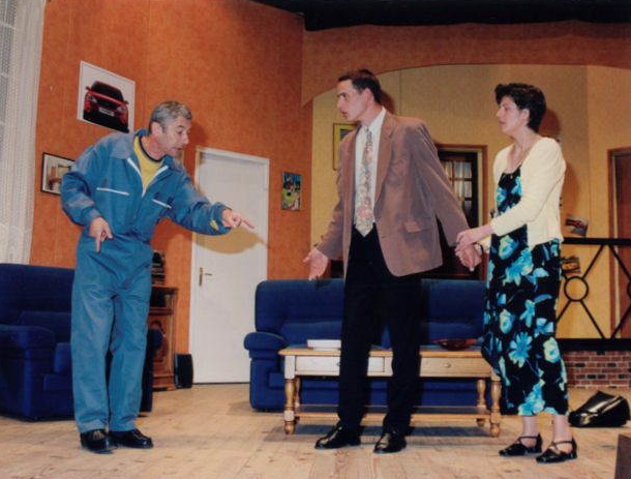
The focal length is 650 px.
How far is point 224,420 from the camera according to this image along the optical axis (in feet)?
12.3

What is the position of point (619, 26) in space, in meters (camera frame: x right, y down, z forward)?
(3.48, -2.44, 7.49)

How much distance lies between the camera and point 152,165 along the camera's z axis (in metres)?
2.85

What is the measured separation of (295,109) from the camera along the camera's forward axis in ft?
24.3

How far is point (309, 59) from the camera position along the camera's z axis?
24.6ft

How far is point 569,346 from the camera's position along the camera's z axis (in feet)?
21.1

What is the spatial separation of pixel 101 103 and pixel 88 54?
0.40 meters

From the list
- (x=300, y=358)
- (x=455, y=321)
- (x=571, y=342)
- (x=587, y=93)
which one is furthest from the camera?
(x=587, y=93)

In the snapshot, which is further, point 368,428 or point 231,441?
point 368,428

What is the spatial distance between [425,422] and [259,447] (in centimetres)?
131

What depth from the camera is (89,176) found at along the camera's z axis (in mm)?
2759

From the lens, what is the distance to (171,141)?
2785 mm

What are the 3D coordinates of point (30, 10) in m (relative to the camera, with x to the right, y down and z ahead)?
(-2.00, -1.60, 4.56)

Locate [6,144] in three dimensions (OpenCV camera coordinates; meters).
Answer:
(-2.06, -0.63, 4.33)

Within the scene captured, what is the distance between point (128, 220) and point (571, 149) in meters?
6.59

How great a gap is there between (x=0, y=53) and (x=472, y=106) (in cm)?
559

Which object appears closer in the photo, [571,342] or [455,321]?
[455,321]

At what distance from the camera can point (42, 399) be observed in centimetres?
358

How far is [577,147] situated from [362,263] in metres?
6.10

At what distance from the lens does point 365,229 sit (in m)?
2.78

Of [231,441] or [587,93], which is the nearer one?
[231,441]

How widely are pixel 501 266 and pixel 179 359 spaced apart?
389 centimetres

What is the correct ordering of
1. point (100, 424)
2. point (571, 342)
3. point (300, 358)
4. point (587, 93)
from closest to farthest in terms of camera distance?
point (100, 424) < point (300, 358) < point (571, 342) < point (587, 93)
